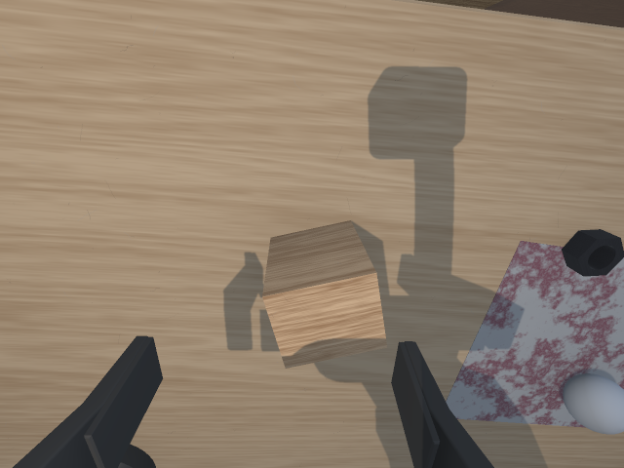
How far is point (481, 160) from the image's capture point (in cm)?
22.4

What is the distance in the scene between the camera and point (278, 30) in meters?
0.186

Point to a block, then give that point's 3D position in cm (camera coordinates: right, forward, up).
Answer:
[323, 295], at (0.6, 16.9, -3.3)

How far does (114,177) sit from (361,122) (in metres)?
0.168

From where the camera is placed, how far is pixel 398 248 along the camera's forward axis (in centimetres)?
24.7

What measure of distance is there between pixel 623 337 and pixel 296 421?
32.2cm

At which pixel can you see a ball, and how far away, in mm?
(595, 403), 279 mm

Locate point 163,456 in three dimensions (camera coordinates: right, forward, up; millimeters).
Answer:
(-152, 325, -228)

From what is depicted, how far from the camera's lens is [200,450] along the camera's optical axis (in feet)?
1.068

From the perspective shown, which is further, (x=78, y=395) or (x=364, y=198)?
(x=78, y=395)

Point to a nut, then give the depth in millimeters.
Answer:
[599, 258], 253 millimeters

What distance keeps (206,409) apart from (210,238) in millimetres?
180

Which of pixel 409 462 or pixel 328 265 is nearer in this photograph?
pixel 328 265

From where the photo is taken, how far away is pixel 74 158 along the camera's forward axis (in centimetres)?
20.6

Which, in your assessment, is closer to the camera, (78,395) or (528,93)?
(528,93)

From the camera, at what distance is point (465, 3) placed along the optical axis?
856mm

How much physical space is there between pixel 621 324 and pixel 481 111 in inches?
9.92

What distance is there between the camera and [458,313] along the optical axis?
27.6cm

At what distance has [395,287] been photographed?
0.858ft

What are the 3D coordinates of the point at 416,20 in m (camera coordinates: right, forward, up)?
(0.062, 0.188, 0.126)
